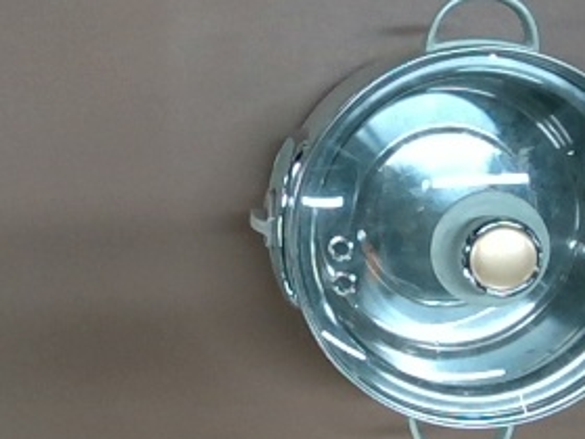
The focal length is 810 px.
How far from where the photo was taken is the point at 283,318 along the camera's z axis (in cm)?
64.9

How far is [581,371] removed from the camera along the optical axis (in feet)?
1.769

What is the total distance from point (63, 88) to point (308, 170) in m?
0.223

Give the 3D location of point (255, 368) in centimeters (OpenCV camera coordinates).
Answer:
(-3.0, 11.9, 65.5)

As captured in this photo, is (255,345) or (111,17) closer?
(111,17)

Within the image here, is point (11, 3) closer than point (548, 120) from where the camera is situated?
No

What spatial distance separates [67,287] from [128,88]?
0.540 feet

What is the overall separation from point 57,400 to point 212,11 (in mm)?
333

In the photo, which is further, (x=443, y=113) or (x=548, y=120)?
(x=443, y=113)

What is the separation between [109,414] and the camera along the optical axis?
65.8 centimetres

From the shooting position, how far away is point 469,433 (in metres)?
0.666

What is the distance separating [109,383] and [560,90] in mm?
407

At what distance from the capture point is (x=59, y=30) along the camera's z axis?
61.2 centimetres

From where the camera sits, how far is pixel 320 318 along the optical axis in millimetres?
530

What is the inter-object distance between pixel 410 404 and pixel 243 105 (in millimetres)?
254

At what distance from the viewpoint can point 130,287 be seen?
643 mm

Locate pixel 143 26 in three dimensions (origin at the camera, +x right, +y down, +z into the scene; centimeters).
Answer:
(-11.5, -14.9, 61.3)

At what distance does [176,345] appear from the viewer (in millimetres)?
651

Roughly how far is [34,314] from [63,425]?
3.69 inches

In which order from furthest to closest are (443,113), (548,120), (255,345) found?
(255,345) → (443,113) → (548,120)

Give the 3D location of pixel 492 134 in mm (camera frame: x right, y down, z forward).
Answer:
(149, -64, 608)

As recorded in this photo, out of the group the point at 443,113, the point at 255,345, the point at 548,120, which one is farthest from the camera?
the point at 255,345

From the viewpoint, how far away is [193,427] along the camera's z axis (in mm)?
661
